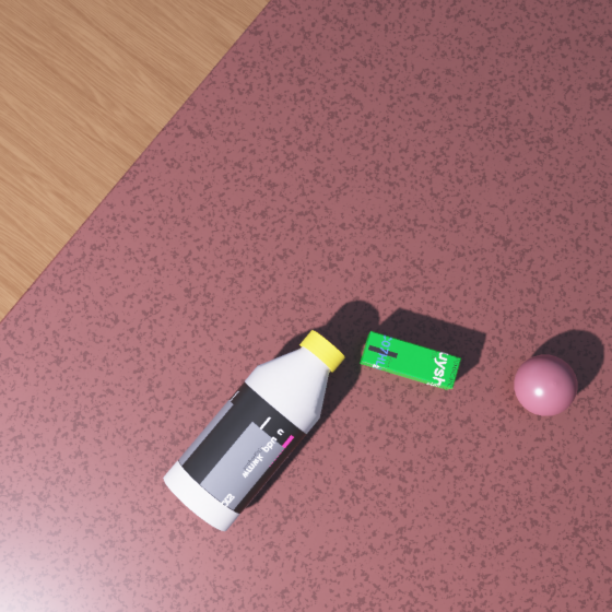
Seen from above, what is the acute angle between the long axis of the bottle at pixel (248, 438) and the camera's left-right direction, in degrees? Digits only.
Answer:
50
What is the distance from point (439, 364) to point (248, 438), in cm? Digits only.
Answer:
14.2
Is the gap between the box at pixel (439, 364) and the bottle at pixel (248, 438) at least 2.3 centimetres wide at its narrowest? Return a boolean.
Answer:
false
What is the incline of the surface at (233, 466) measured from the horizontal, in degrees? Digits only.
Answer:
9
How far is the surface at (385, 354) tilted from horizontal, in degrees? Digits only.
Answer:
0
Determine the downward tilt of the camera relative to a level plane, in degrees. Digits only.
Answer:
83
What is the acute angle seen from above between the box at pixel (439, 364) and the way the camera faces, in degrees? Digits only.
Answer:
73
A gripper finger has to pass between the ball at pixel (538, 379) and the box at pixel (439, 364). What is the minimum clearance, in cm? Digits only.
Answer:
4.1
